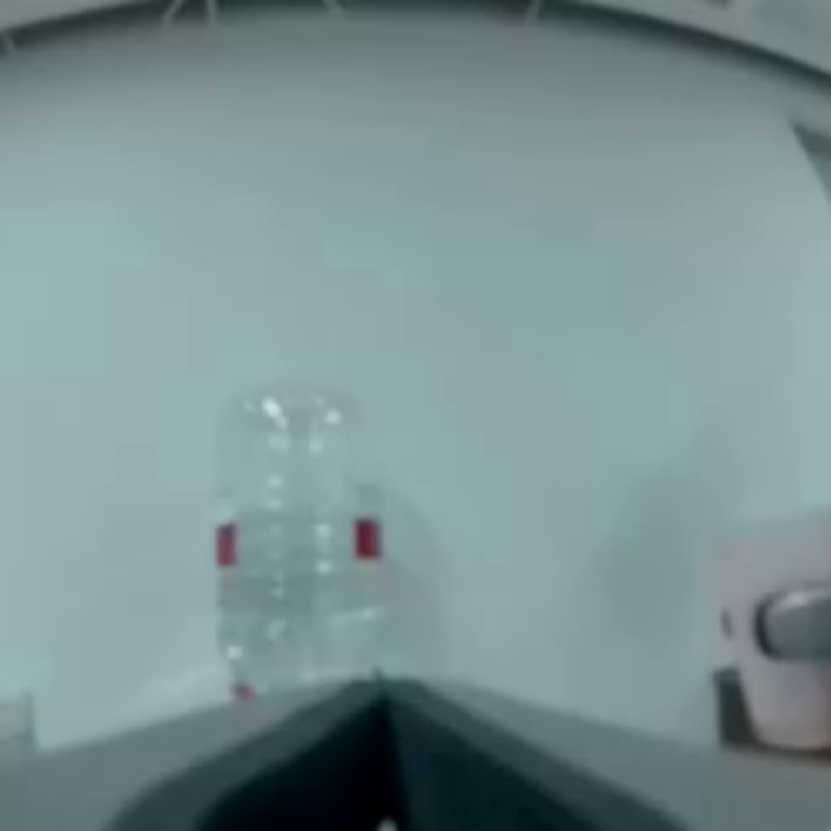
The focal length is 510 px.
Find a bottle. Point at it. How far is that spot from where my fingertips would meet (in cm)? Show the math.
Where the fingertips would meet: at (419, 661), depth ≈ 11.0 cm
Bottle: at (297, 546), depth ≈ 62.7 cm
Forward = object depth - fingertip depth = 62.7 - 11.0 = 51.7 cm
Right of the fingertips ≈ -11.8 cm
Down from the fingertips ≈ 9.6 cm
Distance = √(forward² + right² + down²) = √(51.7² + (-11.8)² + 9.6²) = 53.9 cm
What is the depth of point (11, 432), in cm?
93.9
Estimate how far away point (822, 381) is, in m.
1.14
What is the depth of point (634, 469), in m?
1.02
